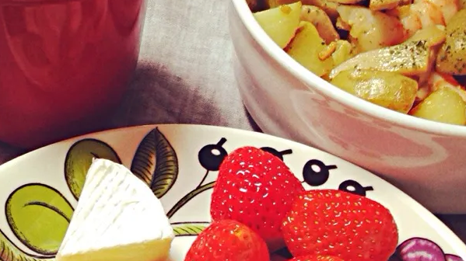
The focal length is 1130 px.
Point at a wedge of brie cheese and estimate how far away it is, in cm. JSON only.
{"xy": [113, 225], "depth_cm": 35.0}
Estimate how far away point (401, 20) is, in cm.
39.2
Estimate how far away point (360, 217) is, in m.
0.344
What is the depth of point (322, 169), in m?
0.372
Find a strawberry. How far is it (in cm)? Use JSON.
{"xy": [342, 231], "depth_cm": 34.3}
